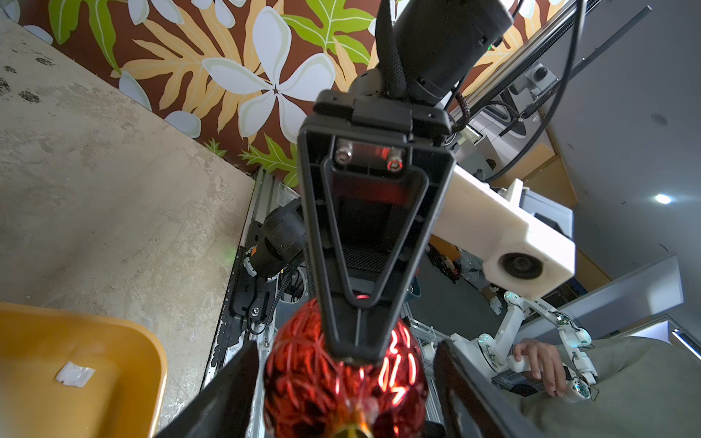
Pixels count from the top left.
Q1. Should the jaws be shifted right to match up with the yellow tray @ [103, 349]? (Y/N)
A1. N

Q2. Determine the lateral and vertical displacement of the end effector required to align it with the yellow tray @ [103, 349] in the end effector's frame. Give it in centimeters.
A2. left by 23.5; down by 12.3

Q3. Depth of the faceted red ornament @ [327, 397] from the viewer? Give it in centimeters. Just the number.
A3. 6.6

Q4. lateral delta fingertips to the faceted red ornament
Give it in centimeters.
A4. left by 0.6

